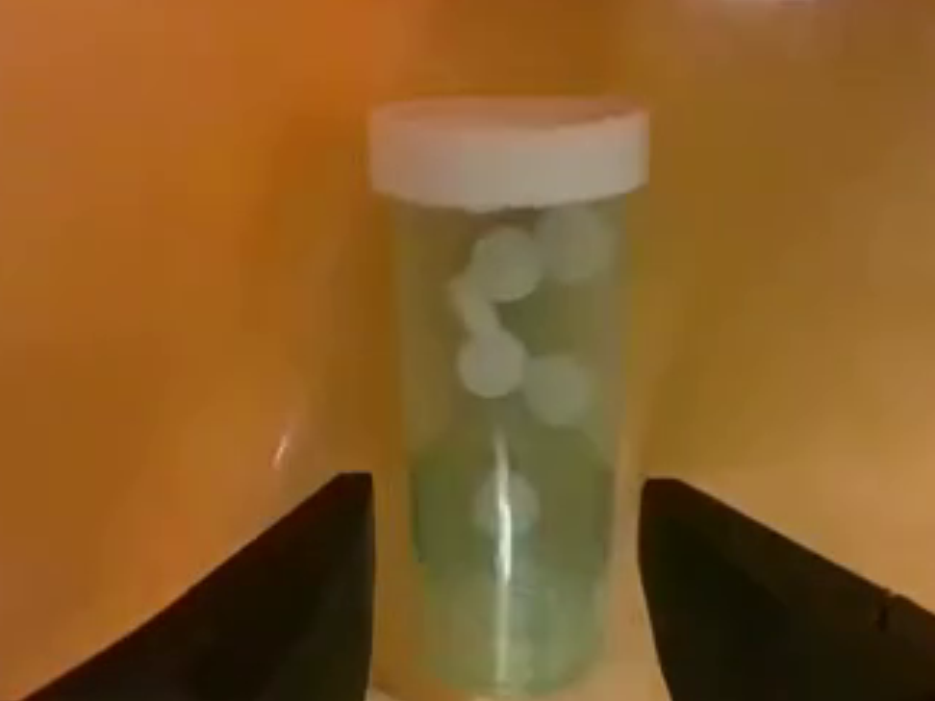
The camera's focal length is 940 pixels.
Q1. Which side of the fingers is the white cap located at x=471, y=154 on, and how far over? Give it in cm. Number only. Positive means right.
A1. -0.6

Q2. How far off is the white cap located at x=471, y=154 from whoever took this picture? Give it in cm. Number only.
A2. 8.6

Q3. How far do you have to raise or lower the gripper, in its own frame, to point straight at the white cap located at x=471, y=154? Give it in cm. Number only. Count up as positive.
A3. +4.3

